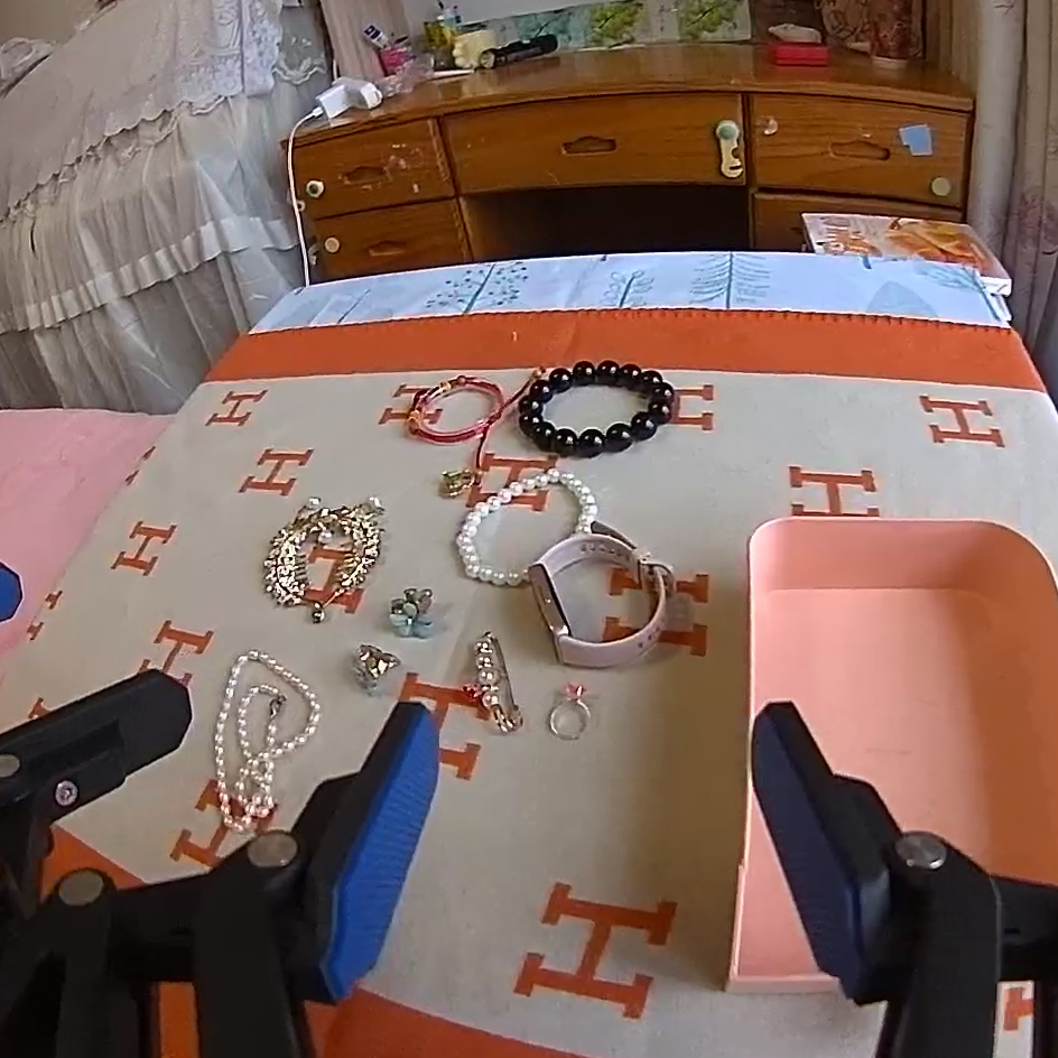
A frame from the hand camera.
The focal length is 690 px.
Q1. Seen in the photo, is the pink tray @ (918,642) positioned left or right of the pink watch?
A1. right

Q2. From what you can see, is the pink watch narrow enough to fit between fingers opened to 12 cm? (Y/N)
A2. Y

